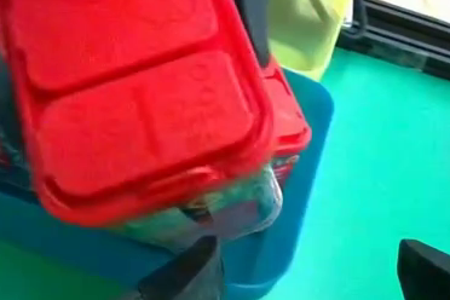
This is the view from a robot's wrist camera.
What is the remaining forward travel for the fingers to reach the blue bin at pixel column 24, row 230?
Estimated 0.054 m.
State whether the blue bin appears left or right of the gripper.
Left for the blue bin.
